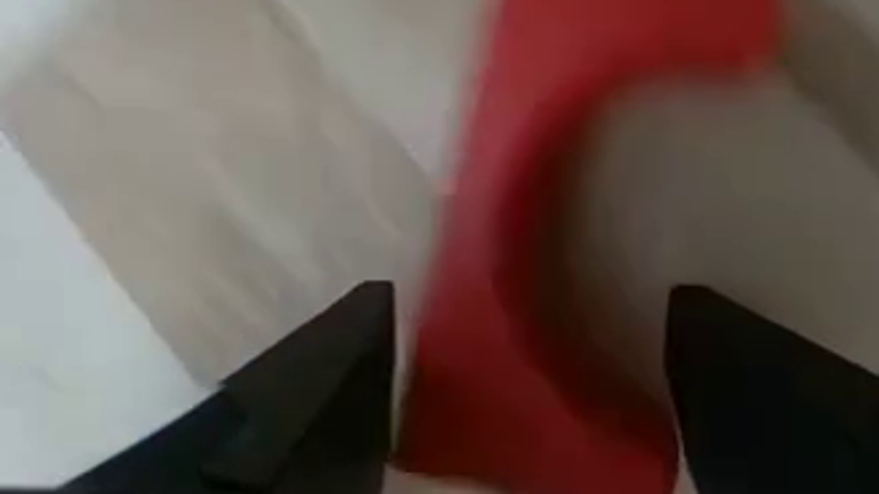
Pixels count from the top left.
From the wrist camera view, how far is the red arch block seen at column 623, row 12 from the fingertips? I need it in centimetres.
Right now, the red arch block seen at column 623, row 12 is 4.3 centimetres from the gripper tips.

